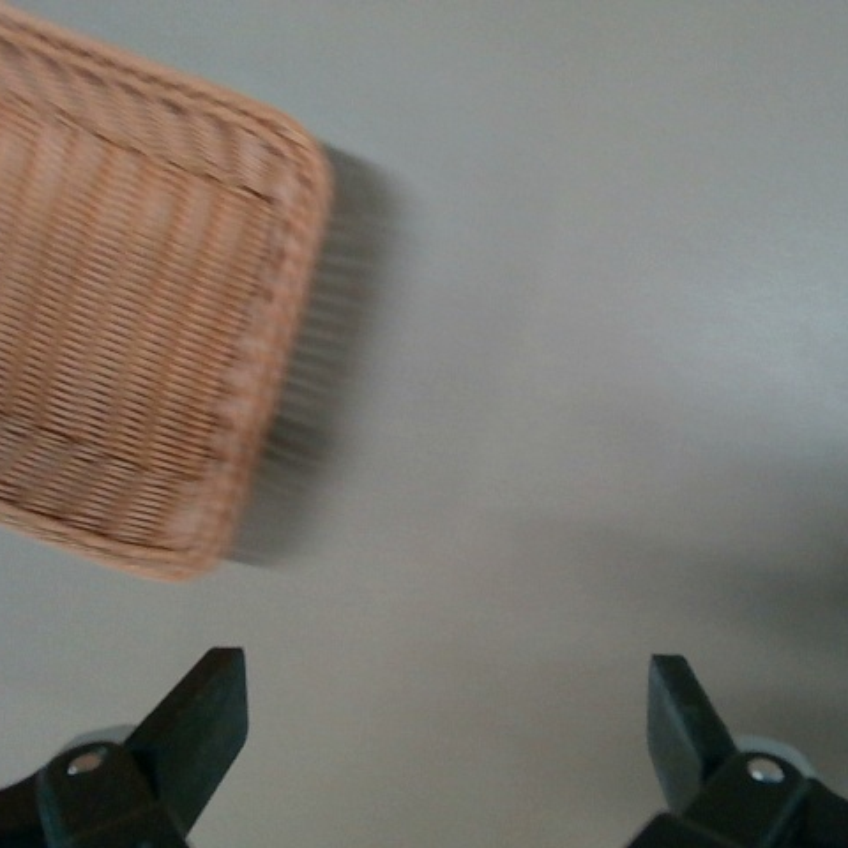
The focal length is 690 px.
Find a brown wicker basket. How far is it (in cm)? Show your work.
Position in the image: (257, 265)
Edges: (4, 520), (139, 60)
Span in the image = √((139 − 4)² + (520 − 60)²) = 479 px
True span ≈ 24.3 cm
Depth = focal length × true span ÷ span in the image = 690 × 24.3 ÷ 479 = 35.0 cm
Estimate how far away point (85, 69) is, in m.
0.324
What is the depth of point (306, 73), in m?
0.375
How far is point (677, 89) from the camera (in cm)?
37.2
